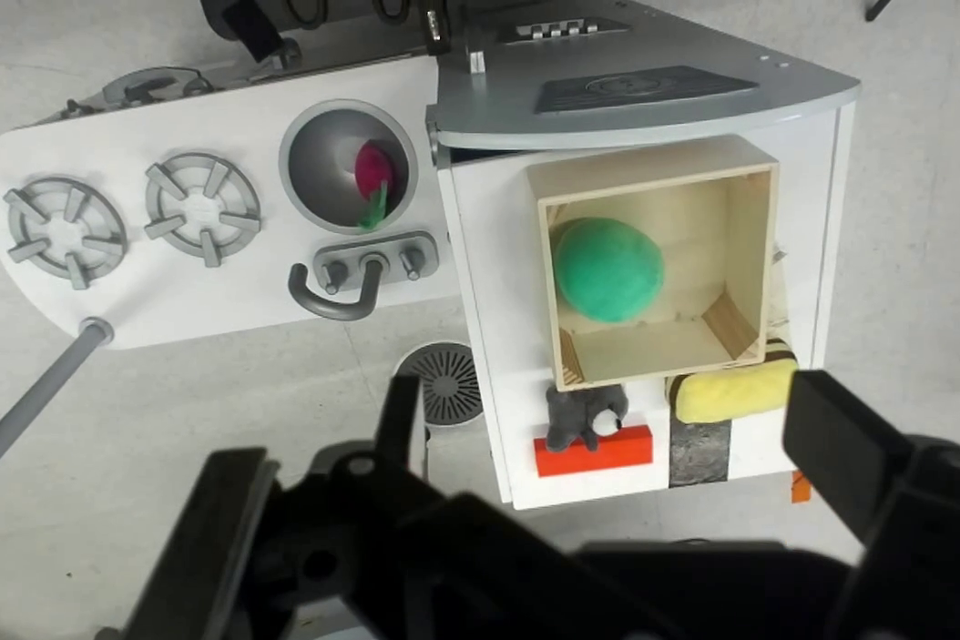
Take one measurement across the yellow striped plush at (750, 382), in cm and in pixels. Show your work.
Actual size ≈ 8.8 cm
Endpoints: (673, 413), (797, 365)
Size in pixels = √((797 − 673)² + (413 − 365)²) = 133 px
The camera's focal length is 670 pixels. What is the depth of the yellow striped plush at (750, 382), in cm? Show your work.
Depth = focal length × actual size ÷ size in pixels = 670 × 8.8 ÷ 133 = 44.3 cm
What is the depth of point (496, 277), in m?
0.453
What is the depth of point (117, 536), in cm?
169.3
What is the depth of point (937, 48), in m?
1.152
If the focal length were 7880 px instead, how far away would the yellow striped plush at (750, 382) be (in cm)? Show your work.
Depth = focal length × actual size ÷ size in pixels = 7880 × 8.8 ÷ 133 = 521.4 cm
